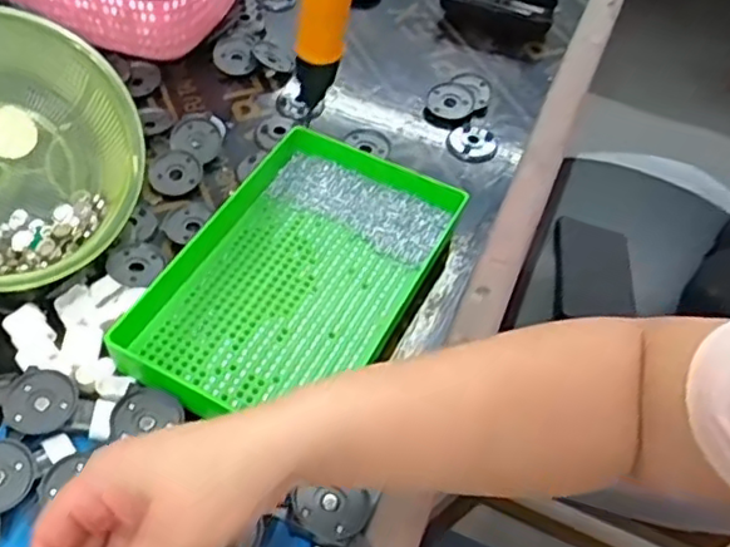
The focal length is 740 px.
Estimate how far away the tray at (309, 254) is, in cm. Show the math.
Edges: (408, 169), (192, 413)
Actual size ~ 22.6 cm
Apparent size = sqrt((408 - 192)**2 + (413 - 169)**2) = 326 px
Depth = focal length * actual size / apparent size = 740 * 22.6 / 326 = 51.3 cm
